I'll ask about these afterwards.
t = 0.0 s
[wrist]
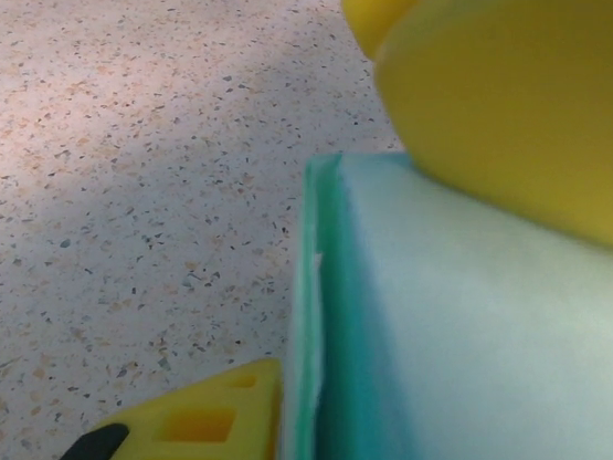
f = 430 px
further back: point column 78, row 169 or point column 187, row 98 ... point column 187, row 98
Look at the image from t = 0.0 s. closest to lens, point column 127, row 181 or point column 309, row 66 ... point column 127, row 181
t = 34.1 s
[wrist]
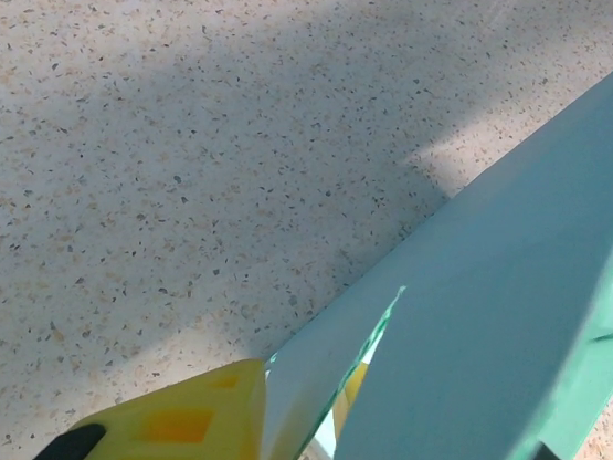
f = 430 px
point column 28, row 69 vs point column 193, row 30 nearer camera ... point column 28, row 69
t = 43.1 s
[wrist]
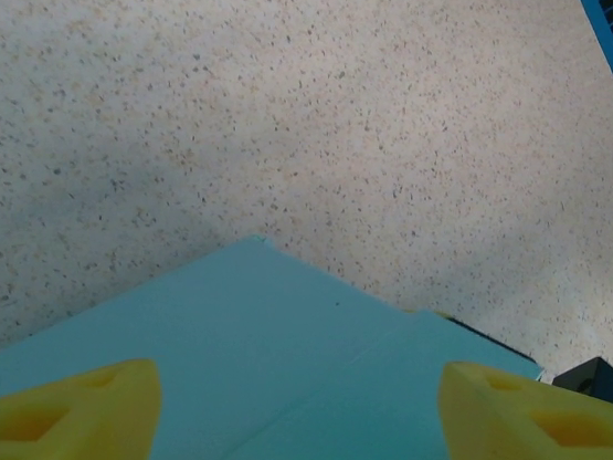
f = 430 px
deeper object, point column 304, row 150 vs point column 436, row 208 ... point column 436, row 208
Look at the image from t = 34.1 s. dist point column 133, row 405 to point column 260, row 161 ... 6.9 inches
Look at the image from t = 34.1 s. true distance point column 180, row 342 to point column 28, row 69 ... 6.4 inches
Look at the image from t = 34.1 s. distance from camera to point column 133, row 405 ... 2.7 inches
